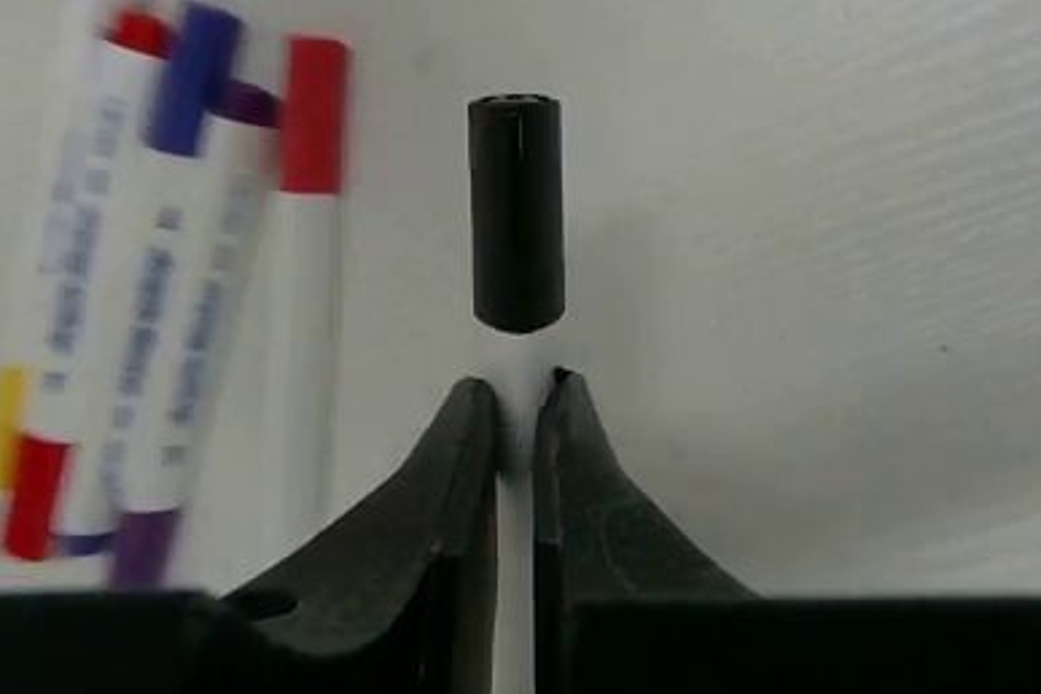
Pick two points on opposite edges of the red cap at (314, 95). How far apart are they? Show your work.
True size ~ 3.0 cm
Edge pixels: (309, 193), (317, 37)
Apparent size = sqrt((317 - 309)**2 + (193 - 37)**2) = 156 px
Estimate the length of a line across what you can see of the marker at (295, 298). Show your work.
True size ~ 1.4 cm
Edge pixels: (270, 297), (337, 300)
Apparent size = sqrt((337 - 270)**2 + (300 - 297)**2) = 67 px
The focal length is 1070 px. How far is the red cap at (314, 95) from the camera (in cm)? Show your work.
Distance = focal length * true size / apparent size = 1070 * 3.0 / 156 = 20.6 cm
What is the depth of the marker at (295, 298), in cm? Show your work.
Distance = focal length * true size / apparent size = 1070 * 1.4 / 67 = 22.4 cm
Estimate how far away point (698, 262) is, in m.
0.197
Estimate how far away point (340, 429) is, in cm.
22.0
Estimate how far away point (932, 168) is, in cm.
18.5
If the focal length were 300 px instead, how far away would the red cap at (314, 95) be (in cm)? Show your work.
Distance = focal length * true size / apparent size = 300 * 3.0 / 156 = 5.8 cm
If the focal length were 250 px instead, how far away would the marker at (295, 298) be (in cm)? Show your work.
Distance = focal length * true size / apparent size = 250 * 1.4 / 67 = 5.2 cm
